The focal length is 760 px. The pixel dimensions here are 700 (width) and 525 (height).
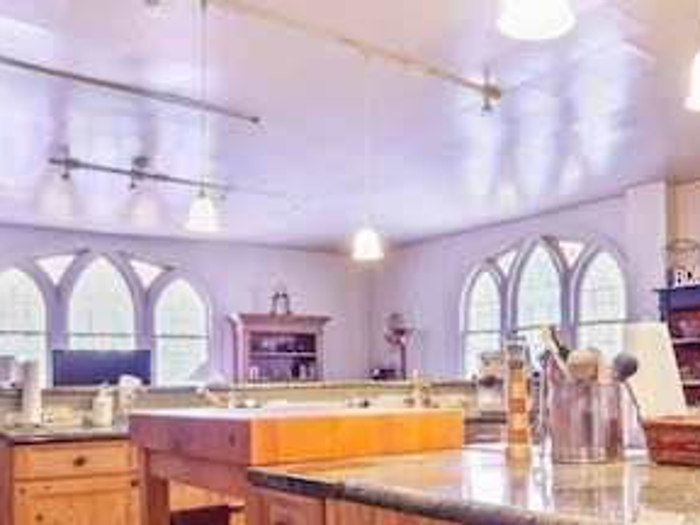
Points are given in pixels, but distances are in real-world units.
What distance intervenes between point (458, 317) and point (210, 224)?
5614mm

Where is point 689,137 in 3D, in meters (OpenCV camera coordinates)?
(2.59, -0.97, 5.62)

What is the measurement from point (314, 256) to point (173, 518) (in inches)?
323

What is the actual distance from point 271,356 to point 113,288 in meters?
2.05

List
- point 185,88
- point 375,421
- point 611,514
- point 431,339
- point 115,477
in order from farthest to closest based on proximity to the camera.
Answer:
point 431,339, point 185,88, point 115,477, point 375,421, point 611,514

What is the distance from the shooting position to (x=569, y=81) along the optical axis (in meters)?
4.69

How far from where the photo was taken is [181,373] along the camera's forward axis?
10.2m

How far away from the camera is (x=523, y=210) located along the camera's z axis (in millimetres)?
8470

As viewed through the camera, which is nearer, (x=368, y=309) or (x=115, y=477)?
(x=115, y=477)

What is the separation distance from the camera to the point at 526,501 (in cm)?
112

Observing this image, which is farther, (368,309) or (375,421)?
(368,309)

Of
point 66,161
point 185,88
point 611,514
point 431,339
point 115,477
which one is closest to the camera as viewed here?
point 611,514

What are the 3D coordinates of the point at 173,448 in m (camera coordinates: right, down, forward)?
(-0.47, 0.52, 2.19)

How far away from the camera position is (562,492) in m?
1.21

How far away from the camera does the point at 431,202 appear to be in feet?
27.0

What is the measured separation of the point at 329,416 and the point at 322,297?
9.41m

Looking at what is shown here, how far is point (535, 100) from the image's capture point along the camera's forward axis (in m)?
5.07

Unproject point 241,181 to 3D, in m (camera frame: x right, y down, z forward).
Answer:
(-0.94, -0.72, 7.57)

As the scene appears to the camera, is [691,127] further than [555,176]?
No

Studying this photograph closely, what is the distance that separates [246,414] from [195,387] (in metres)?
2.65

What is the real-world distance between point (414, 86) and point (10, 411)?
2.92 meters

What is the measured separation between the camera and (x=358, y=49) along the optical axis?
448cm

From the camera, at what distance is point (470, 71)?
4.69 m
